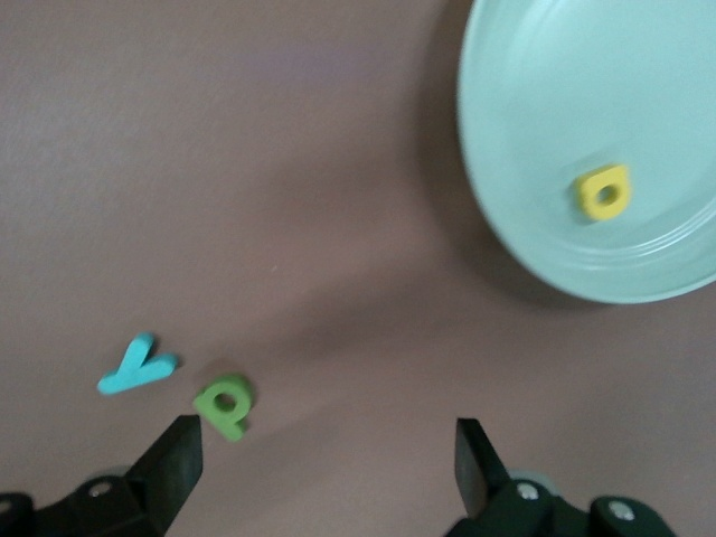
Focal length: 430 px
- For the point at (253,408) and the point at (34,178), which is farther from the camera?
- the point at (253,408)
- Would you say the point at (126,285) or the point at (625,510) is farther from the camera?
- the point at (126,285)
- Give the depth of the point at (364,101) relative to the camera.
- 7.6 inches
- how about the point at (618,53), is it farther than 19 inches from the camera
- no
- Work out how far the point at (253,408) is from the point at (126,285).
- 3.5 inches
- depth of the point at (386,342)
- 8.9 inches
